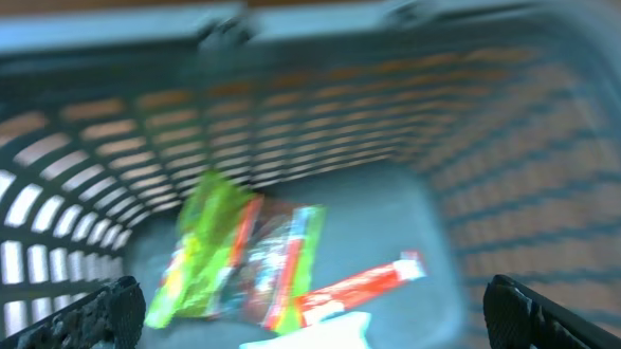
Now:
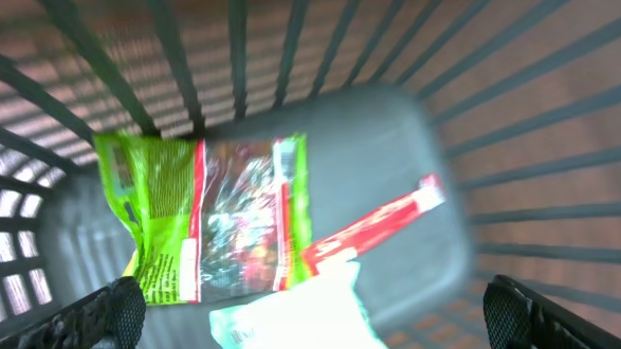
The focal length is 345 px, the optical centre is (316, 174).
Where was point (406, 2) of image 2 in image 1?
[415, 111]
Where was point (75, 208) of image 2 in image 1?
[150, 244]
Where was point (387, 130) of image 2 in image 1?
[397, 200]
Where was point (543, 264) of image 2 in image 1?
hidden
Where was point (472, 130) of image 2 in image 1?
[466, 206]
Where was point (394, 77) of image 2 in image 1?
[404, 158]
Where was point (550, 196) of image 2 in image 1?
[526, 265]
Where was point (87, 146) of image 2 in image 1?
[168, 196]
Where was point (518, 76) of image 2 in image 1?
[500, 169]
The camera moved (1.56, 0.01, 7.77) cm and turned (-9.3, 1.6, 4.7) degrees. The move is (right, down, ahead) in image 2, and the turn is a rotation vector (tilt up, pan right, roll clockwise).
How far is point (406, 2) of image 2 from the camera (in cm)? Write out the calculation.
In image 1: (415, 111)
Lens distortion: small
Without the rotation = (415, 111) rotated by (9.3, -1.6, -4.7) degrees = (401, 44)
Shift in y = 44 - 2 = 42 px
Pixels from centre = 44 - 174 = -130 px
Depth = (focal length × move down - pixels from centre × move ahead) / shift = (345 × 0.01 - (-130) × 7.77) / 42 = (3.45 - (-1010.1)) / 42 = 1013.55 / 42 = 24.1 cm
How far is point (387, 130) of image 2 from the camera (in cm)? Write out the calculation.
In image 1: (397, 200)
Lens distortion: small
Without the rotation = (397, 200) rotated by (9.3, -1.6, -4.7) degrees = (387, 138)
Shift in y = 138 - 130 = 8 px, too small to triangulate
Depth ≈ 36.3 cm
